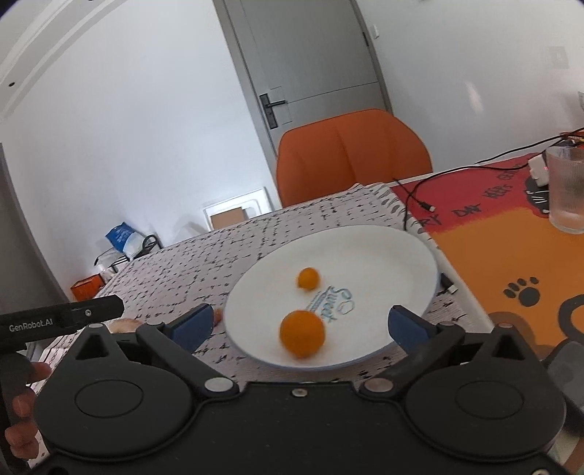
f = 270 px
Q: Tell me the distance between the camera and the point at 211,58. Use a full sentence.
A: The camera is separated from the point at 211,58 by 1.40 m.
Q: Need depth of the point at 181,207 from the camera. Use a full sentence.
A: Looking through the camera, the point at 181,207 is about 1.83 m away.
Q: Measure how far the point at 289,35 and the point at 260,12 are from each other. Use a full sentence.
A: The estimated distance from the point at 260,12 to the point at 289,35 is 0.27 m.
